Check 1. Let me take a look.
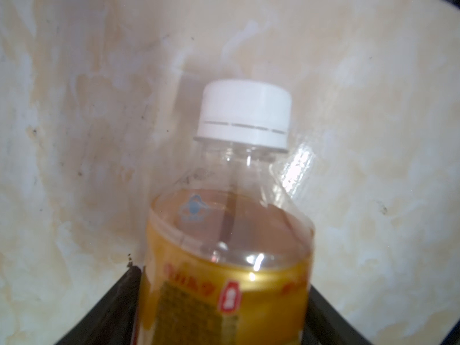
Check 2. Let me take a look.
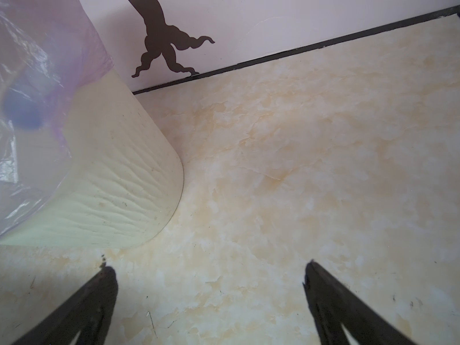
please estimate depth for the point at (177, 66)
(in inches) 19.6
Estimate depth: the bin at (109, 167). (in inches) 7.7
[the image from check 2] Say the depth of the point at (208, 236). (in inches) 12.6
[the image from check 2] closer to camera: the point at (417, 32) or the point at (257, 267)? point at (257, 267)
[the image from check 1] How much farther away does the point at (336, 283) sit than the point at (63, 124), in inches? 1.1
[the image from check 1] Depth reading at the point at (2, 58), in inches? 3.2
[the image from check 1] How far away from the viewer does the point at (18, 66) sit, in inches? 3.2
